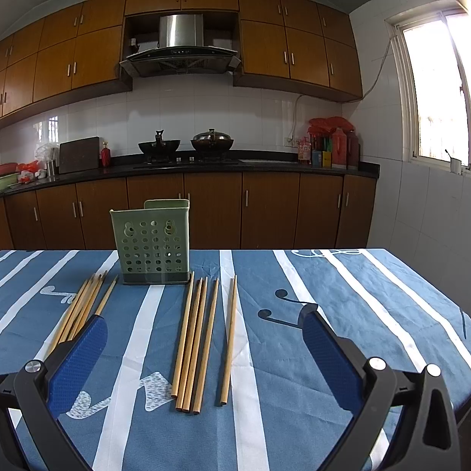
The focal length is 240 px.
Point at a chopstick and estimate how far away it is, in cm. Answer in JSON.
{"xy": [215, 291], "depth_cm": 39.8}
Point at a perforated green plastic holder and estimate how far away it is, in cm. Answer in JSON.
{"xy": [151, 236], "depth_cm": 38.8}
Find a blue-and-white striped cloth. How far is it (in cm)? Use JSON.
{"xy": [281, 422], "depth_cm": 17.8}
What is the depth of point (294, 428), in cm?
16.9
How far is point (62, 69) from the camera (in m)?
1.204
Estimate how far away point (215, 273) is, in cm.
46.6
